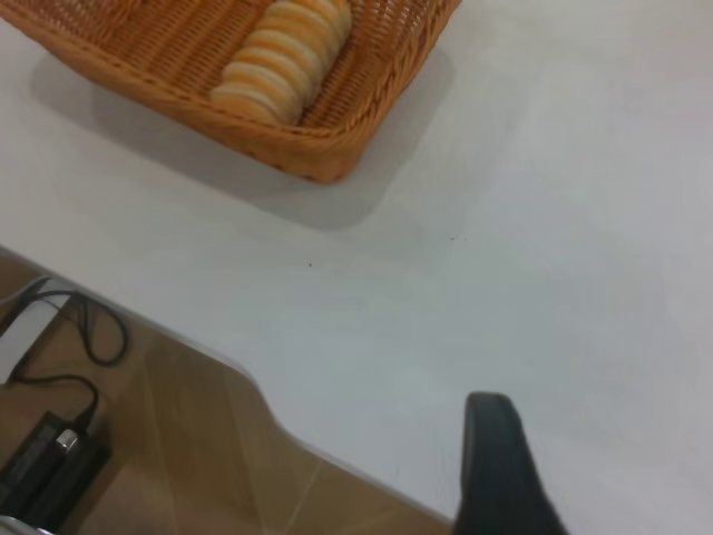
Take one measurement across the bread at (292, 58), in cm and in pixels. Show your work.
True size ≈ 6.1 cm
Endpoints: (251, 34), (323, 77)
Apparent size = √((323 − 251)² + (77 − 34)²) = 84 px
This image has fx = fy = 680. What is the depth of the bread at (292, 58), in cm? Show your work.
Distance from the camera = focal length × true size ÷ apparent size = 680 × 6.1 ÷ 84 = 49.4 cm
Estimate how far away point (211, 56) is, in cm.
54.1
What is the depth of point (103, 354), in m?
1.281
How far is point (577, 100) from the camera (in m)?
0.538
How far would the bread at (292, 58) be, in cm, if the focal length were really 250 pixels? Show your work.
Distance from the camera = focal length × true size ÷ apparent size = 250 × 6.1 ÷ 84 = 18.2 cm
